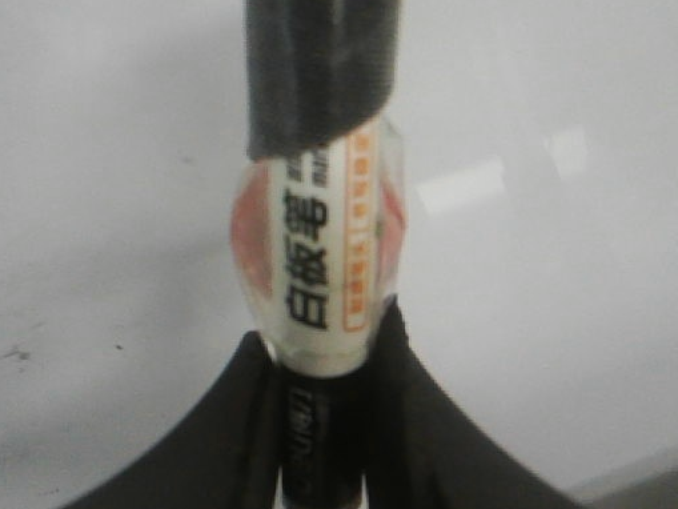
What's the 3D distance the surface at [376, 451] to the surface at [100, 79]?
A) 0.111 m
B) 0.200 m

A

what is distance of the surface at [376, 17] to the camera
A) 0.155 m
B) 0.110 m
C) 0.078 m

C

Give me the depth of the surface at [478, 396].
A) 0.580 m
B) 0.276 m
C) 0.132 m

B

